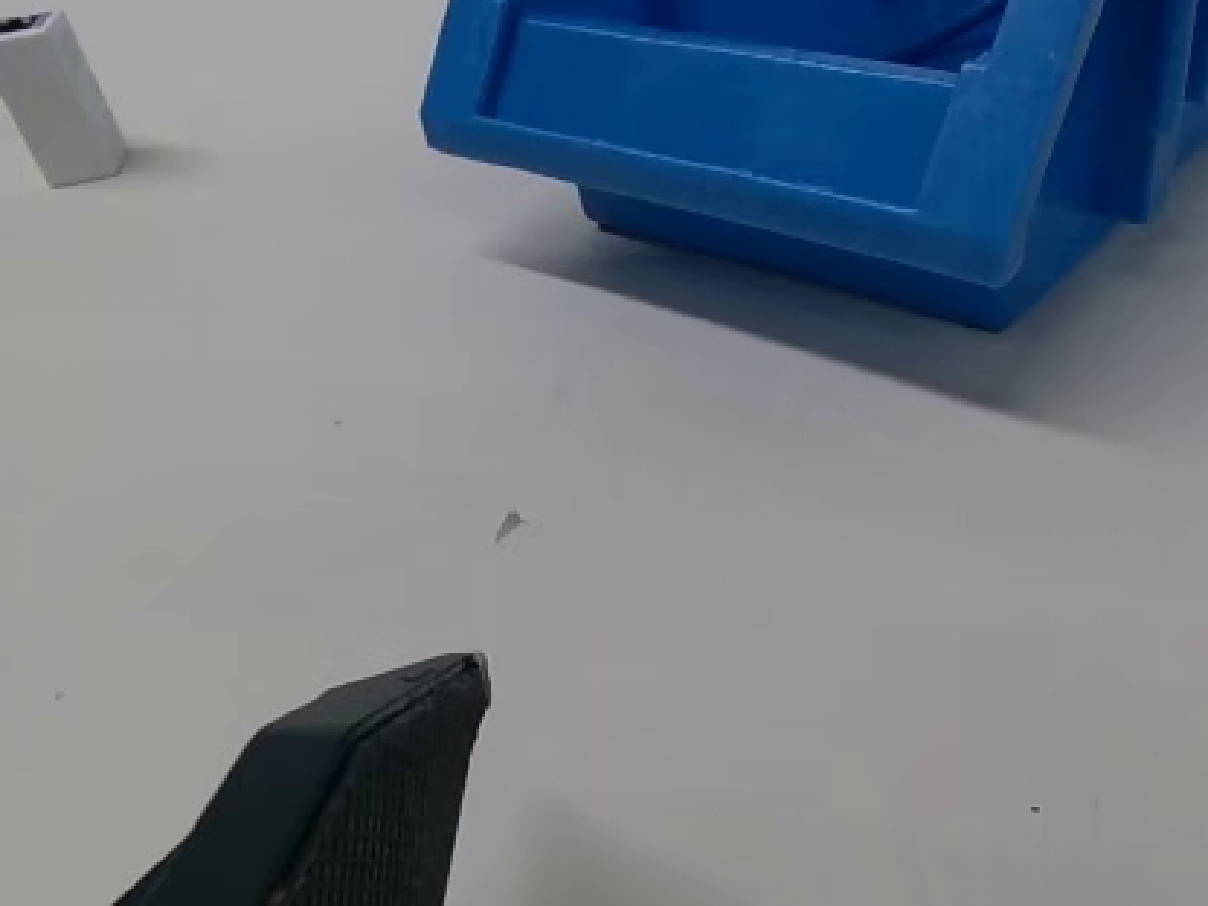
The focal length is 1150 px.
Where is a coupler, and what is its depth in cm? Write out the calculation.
Position in the image: (53, 100)
Endpoints: (12, 120), (93, 80)
Size in the image = √((93 − 12)² + (120 − 80)²) = 90 px
Real size ≈ 2.0 cm
Depth = focal length × real size ÷ size in the image = 1150 × 2.0 ÷ 90 = 25.6 cm
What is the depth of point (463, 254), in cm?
23.0
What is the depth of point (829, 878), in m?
0.117
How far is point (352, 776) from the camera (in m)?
0.073
